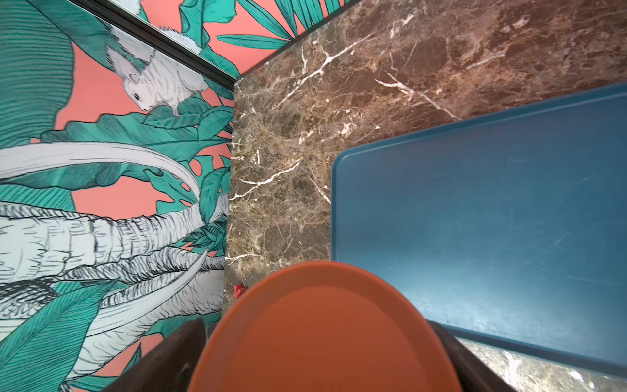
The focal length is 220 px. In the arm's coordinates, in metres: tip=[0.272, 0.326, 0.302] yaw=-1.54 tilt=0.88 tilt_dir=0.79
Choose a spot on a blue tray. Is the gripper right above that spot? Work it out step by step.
Blue tray: at (480, 210)
Going straight down, the gripper lands at: (311, 326)
Offset right in the picture ≈ 0.052 m
Offset up in the picture ≈ 0.067 m
Picture right, in the arm's axes = (cos(yaw), sin(yaw)) = (cos(-1.54), sin(-1.54)) = (0.031, -1.000)
Picture up, in the arm's axes = (-sin(yaw), cos(yaw)) = (1.000, 0.031)
Move = offset right × picture right + offset up × picture up = 0.052 × (0.031, -1.000) + 0.067 × (1.000, 0.031) = (0.069, -0.050) m
New position = tip + move = (0.272, 0.326) + (0.069, -0.050) = (0.341, 0.276) m
Length of the move = √(0.069² + (-0.050)²) = 0.085 m
Lined up (within 0.02 m)? 0.085 ≥ 0.02, so no
